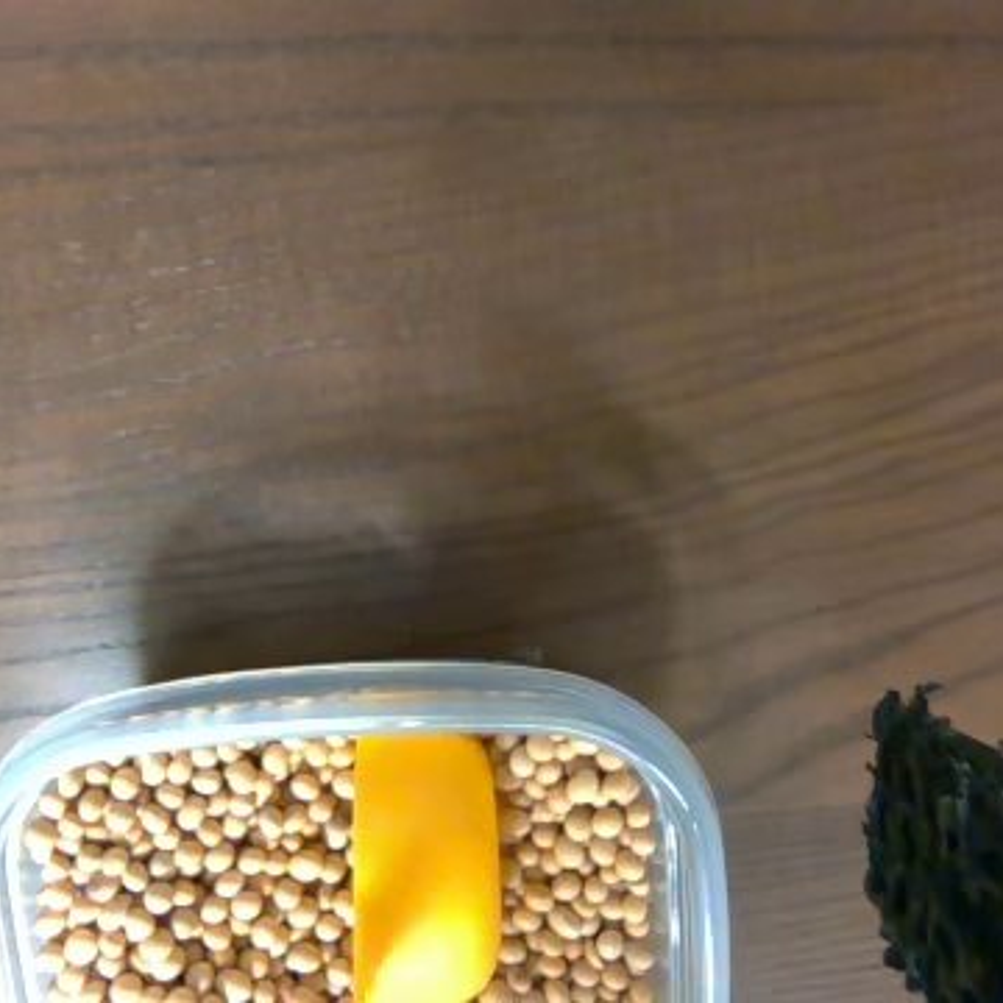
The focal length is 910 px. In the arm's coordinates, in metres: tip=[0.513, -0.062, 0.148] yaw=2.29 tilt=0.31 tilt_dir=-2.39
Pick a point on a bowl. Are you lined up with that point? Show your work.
Bowl: at (383, 697)
Going straight down, the gripper lands at: (393, 559)
Offset right in the picture ~ -0.002 m
Offset up in the picture ~ -0.016 m
Picture right, in the arm's axes = (cos(yaw), sin(yaw)) = (cos(2.29), sin(2.29)) = (-0.659, 0.752)
Picture up, in the arm's axes = (-sin(yaw), cos(yaw)) = (-0.752, -0.659)
Move = offset right * picture right + offset up * picture up = -0.002 * (-0.659, 0.752) + (-0.016) * (-0.752, -0.659) = (0.013, 0.009) m
New position = tip + move = (0.513, -0.062) + (0.013, 0.009) = (0.526, -0.053) m
Distance to move = sqrt(0.013**2 + 0.009**2) = 0.016 m
Lined up (within 0.02 m)? 0.016 < 0.02, so yes
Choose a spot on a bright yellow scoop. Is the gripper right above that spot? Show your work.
Bright yellow scoop: at (427, 806)
Going straight down, the gripper lands at: (393, 559)
Offset right in the picture ~ 0.008 m
Offset up in the picture ~ -0.040 m
Picture right, in the arm's axes = (cos(yaw), sin(yaw)) = (cos(2.29), sin(2.29)) = (-0.659, 0.752)
Picture up, in the arm's axes = (-sin(yaw), cos(yaw)) = (-0.752, -0.659)
Move = offset right * picture right + offset up * picture up = 0.008 * (-0.659, 0.752) + (-0.040) * (-0.752, -0.659) = (0.025, 0.032) m
New position = tip + move = (0.513, -0.062) + (0.025, 0.032) = (0.538, -0.030) m
Distance to move = sqrt(0.025**2 + 0.032**2) = 0.041 m
Lined up (within 0.02 m)? 0.041 >= 0.02, so no
